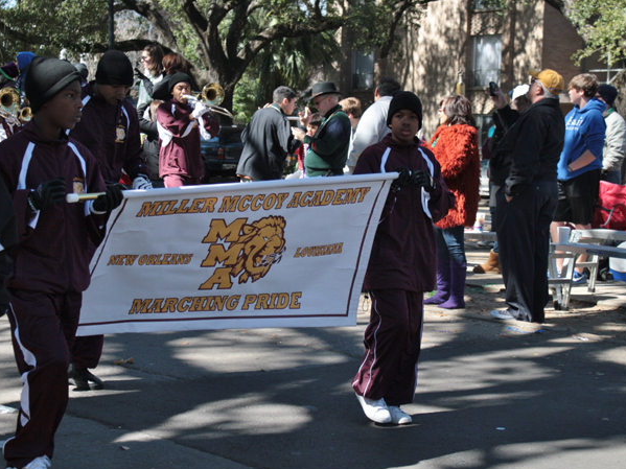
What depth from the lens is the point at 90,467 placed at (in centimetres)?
413

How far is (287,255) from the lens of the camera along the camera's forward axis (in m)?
5.22

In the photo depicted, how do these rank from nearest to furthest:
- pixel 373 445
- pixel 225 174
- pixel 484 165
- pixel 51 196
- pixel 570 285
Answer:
pixel 51 196 < pixel 373 445 < pixel 570 285 < pixel 225 174 < pixel 484 165

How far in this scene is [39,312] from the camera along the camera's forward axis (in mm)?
3873

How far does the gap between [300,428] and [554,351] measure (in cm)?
278

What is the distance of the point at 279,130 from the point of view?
356 inches

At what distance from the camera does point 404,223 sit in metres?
5.04

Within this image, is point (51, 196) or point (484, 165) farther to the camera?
point (484, 165)

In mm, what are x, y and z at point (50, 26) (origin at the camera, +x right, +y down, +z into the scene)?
(-8220, -6517, 26838)

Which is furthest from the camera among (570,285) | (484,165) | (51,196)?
(484,165)

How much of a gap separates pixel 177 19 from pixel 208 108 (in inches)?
1061

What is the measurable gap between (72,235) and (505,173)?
255 inches

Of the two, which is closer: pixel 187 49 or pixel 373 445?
pixel 373 445

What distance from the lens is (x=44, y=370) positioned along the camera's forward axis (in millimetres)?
3766

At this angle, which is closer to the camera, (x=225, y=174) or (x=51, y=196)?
(x=51, y=196)

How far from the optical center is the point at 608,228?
10190 millimetres

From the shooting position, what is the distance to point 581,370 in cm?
622

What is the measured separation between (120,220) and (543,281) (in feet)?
14.2

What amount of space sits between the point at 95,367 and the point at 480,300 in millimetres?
4569

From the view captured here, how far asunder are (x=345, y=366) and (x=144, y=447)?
7.12 ft

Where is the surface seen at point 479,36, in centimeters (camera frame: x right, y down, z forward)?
(765, -914, 3978)

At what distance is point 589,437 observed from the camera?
15.5 ft

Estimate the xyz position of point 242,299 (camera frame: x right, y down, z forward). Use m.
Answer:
(-0.42, 0.39, 5.17)
